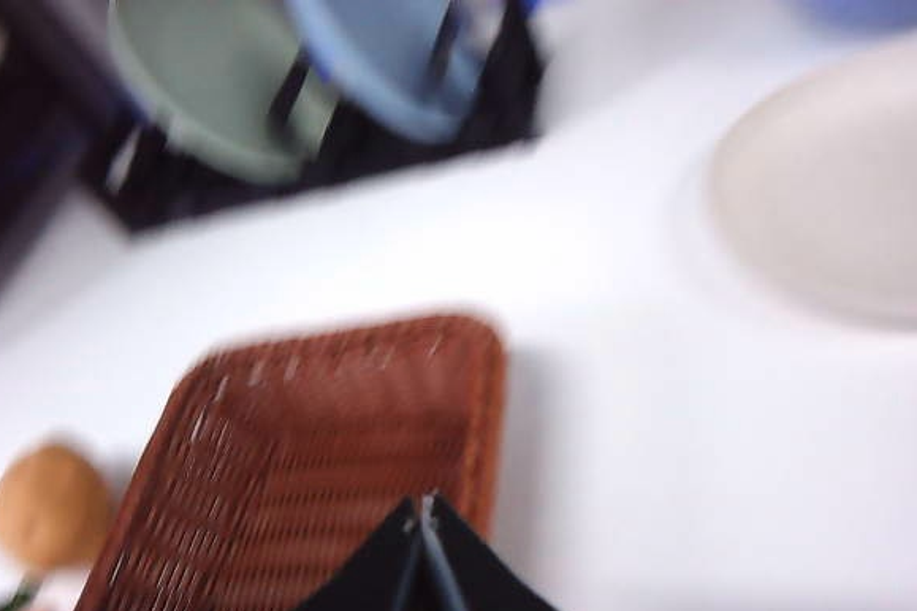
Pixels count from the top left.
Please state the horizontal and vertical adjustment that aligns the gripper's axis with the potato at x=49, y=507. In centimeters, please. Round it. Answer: The alignment correction needed for the potato at x=49, y=507 in the gripper frame is 20 centimeters to the left and 13 centimeters down.
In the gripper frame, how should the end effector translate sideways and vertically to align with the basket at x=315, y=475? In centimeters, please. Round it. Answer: Move 6 centimeters to the left and 12 centimeters down.
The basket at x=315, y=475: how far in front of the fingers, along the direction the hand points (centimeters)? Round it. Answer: Close to 24 centimeters.
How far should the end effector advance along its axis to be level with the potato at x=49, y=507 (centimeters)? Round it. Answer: Roughly 23 centimeters.
